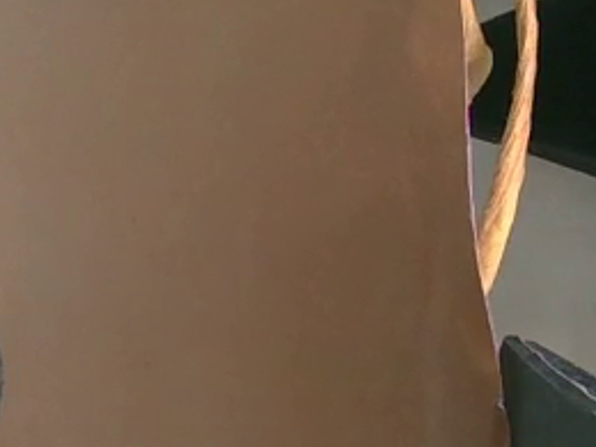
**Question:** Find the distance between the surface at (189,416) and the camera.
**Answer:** In this image, the depth of the surface at (189,416) is roughly 22.5 cm.

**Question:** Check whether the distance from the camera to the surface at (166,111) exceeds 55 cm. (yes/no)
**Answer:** no

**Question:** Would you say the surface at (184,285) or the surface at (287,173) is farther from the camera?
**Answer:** Depth comparison of the surface at (184,285) and the surface at (287,173): the farther is the surface at (184,285).

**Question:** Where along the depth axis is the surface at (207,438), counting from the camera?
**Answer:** As far as I can tell, the surface at (207,438) is 21.9 cm from the camera.

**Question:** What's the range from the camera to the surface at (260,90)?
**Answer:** The camera depth at the surface at (260,90) is 19.7 cm.

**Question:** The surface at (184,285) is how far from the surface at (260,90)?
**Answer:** The distance separating the surface at (260,90) and the surface at (184,285) is roughly 5.5 cm.

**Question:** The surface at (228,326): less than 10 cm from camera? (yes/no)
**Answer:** no

